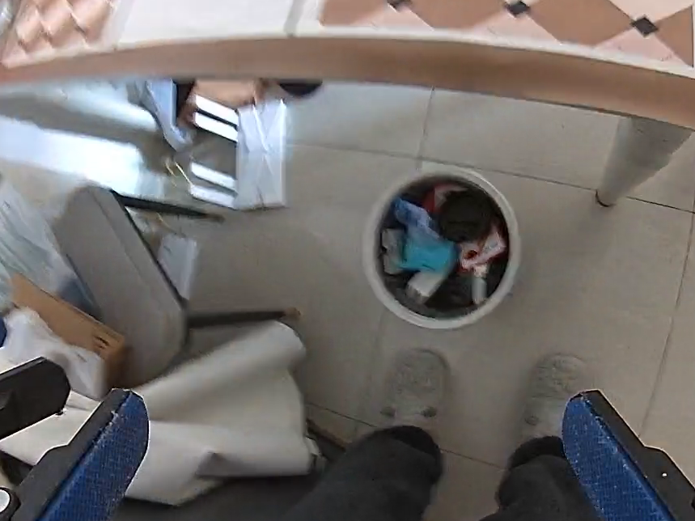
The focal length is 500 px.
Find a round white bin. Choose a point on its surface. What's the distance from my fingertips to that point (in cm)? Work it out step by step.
Where the fingertips would meet: at (357, 388), depth: about 12.9 cm
Round white bin: at (472, 179), depth: about 73.8 cm
Forward = object depth - fingertip depth = 73.8 - 12.9 = 60.9 cm
Right of the fingertips: about 17.8 cm
Down from the fingertips: about -14.4 cm
Total distance = sqrt(forward^2 + right^2 + down^2) = sqrt(60.9^2 + 17.8^2 + (-14.4)^2) = 65.1 cm
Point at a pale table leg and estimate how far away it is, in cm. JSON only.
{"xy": [647, 146], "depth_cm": 41.9}
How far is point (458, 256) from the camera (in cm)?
78.9
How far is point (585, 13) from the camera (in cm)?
27.0
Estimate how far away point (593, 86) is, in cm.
26.8
